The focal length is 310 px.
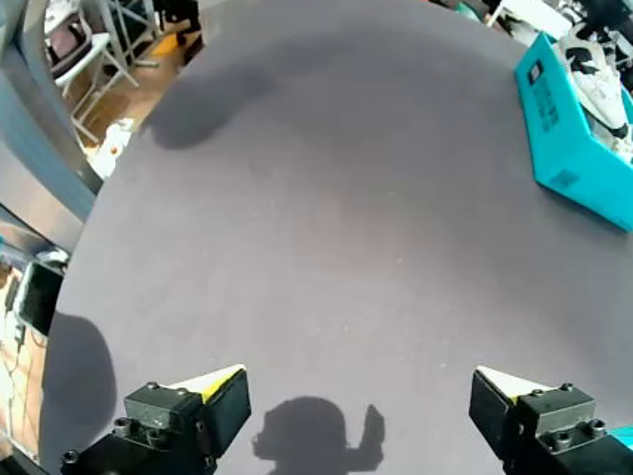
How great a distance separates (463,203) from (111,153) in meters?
1.00

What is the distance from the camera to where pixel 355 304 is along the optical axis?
0.33 metres

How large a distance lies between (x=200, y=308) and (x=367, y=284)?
0.621 ft

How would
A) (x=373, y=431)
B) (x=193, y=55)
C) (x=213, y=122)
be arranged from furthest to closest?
(x=193, y=55) → (x=213, y=122) → (x=373, y=431)

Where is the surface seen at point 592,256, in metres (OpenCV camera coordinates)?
(0.470, 0.024, 0.380)

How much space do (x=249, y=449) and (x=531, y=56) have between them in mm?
847

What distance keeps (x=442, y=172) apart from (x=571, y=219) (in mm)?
263

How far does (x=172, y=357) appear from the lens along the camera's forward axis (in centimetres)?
29.8

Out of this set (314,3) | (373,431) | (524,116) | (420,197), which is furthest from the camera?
(314,3)

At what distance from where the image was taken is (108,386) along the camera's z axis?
0.905ft

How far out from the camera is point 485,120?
1.543ft

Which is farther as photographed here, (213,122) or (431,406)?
(213,122)

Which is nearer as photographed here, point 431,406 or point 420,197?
point 431,406

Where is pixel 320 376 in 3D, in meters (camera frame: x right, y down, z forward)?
(0.001, 0.144, 0.302)

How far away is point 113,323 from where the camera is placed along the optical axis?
30.5 cm

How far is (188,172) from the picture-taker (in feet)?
1.27

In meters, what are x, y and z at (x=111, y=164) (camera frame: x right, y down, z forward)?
(-0.654, -0.235, 0.812)

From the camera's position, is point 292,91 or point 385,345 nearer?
point 385,345

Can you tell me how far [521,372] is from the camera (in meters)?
0.31

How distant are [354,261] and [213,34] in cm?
88.0

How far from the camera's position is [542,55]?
17.07 inches

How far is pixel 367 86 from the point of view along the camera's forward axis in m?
0.47

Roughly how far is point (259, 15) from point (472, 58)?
1.587 feet
